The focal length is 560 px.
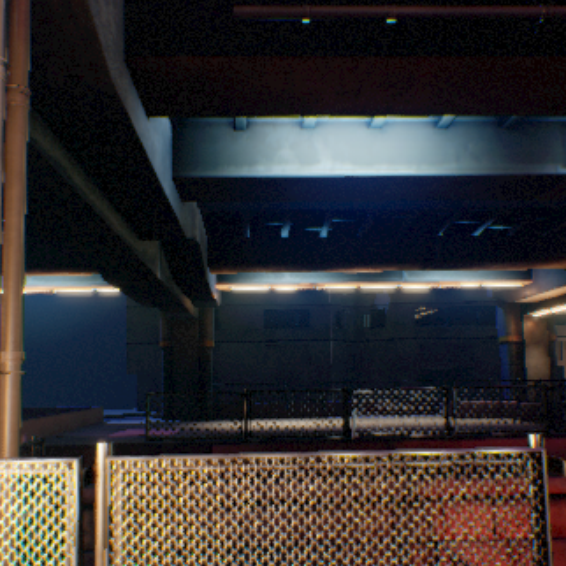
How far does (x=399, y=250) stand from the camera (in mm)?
26230

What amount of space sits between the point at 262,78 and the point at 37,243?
18.8 m

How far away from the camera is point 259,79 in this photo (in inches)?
398

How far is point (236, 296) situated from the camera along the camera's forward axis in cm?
4671

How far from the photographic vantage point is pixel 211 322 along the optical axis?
3544 cm

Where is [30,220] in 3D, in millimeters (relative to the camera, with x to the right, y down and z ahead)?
(-6813, -1641, 15168)

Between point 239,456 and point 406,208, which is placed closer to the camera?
point 239,456

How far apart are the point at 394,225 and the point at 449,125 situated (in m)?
10.8

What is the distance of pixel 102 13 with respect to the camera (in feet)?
26.1

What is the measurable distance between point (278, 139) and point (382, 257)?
40.6 feet

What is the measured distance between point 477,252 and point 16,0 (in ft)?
77.5

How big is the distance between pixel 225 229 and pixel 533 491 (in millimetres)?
23344

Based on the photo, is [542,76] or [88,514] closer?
[542,76]

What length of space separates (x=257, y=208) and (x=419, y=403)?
19.2m

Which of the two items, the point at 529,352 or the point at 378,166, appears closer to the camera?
the point at 378,166

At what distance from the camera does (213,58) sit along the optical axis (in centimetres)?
943

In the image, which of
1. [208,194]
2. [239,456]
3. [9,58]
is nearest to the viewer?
[239,456]

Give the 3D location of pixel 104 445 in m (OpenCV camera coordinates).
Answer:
(-0.93, 0.85, 2.86)

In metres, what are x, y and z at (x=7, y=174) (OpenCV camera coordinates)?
(-2.75, -1.06, 5.65)

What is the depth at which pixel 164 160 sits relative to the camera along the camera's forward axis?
13.2 m

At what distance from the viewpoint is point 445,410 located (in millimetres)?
13749

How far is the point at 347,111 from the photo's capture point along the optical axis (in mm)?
11365

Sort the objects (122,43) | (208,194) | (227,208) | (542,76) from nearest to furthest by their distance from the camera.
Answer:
(122,43) → (542,76) → (208,194) → (227,208)
